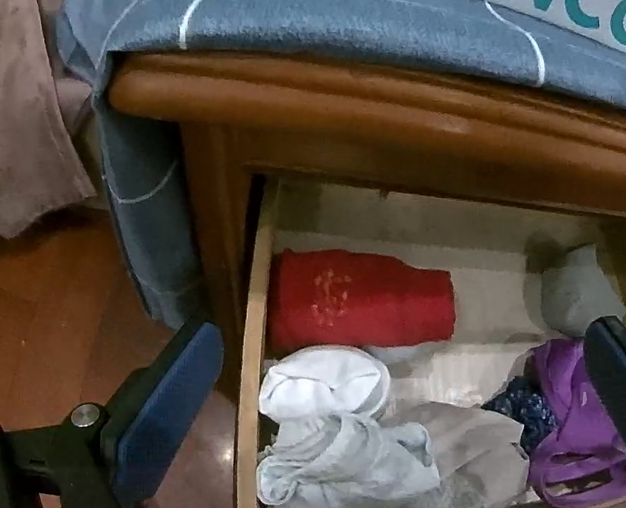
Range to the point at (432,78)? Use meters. I'd say 0.136 m.
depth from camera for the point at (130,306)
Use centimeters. Maybe 57.4 cm.
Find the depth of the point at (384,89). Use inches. Estimated at 5.4 in.
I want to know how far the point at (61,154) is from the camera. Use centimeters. 49.1 cm, roughly.
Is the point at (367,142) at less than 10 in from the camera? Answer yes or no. Yes
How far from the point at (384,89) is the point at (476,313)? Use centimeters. About 25.5 cm.
